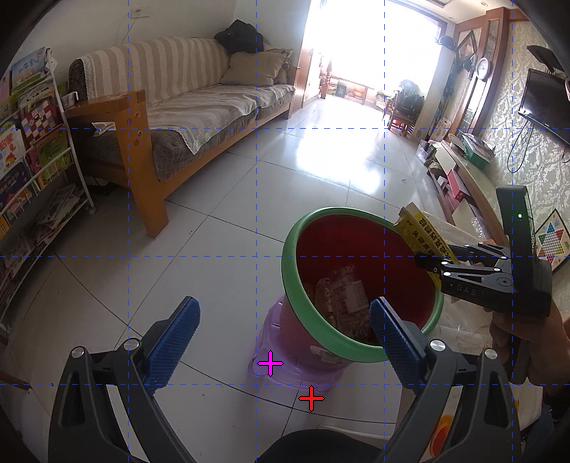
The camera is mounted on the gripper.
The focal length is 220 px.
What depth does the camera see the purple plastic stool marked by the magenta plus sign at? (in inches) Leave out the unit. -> 18.3
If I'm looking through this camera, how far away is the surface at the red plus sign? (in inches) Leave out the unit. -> 20.6
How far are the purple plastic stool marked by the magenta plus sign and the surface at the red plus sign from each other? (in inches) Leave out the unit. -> 8.5
